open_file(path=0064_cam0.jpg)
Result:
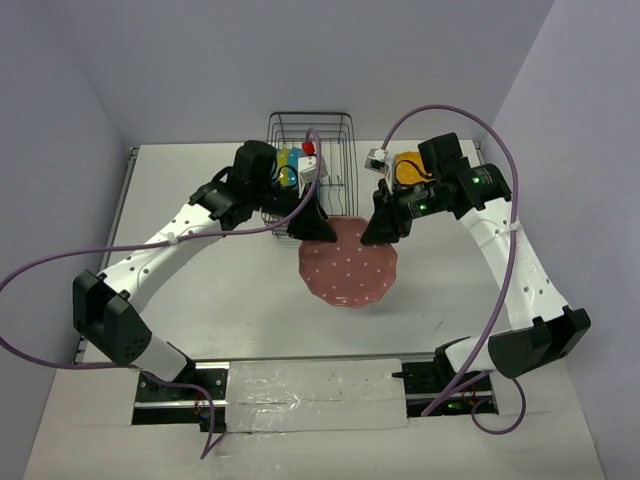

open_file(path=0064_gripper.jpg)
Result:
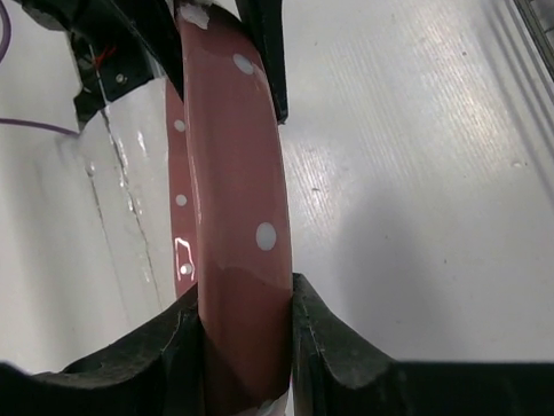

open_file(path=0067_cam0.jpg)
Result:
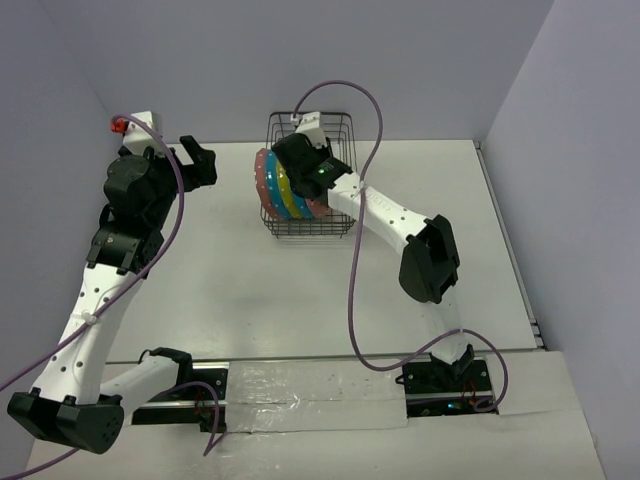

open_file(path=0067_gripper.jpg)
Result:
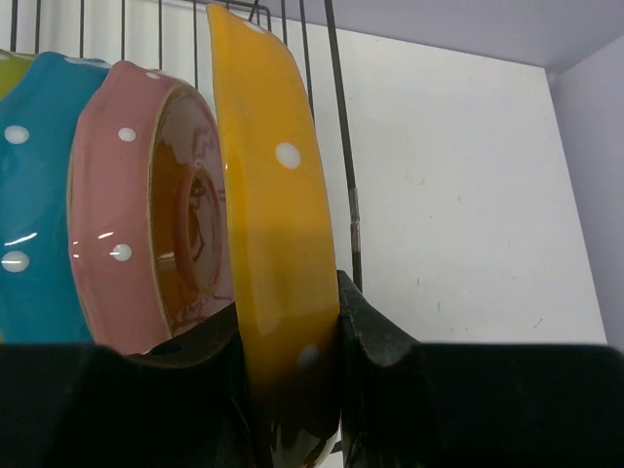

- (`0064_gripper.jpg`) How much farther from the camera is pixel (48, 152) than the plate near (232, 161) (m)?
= 0.493
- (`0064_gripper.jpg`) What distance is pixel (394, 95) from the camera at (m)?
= 0.425
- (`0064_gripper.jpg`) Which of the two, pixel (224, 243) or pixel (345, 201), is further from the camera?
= pixel (345, 201)
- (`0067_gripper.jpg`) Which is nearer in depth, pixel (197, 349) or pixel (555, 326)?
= pixel (197, 349)
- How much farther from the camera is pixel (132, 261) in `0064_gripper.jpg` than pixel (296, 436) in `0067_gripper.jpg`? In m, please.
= 0.439
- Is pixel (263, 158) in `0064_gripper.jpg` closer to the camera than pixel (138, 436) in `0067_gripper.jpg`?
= No.
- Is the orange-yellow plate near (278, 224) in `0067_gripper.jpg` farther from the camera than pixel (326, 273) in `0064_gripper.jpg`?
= No.
